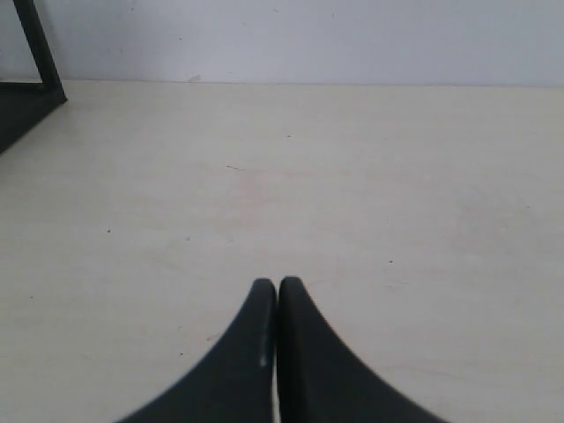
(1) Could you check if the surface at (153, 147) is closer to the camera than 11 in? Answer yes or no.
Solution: no
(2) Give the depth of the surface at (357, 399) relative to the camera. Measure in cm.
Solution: 6.3 cm
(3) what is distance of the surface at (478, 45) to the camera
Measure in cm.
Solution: 60.7 cm
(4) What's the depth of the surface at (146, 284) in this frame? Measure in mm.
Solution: 349 mm
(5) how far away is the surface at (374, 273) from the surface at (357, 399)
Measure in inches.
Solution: 11.7 in
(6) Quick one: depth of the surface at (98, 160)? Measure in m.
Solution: 0.505 m
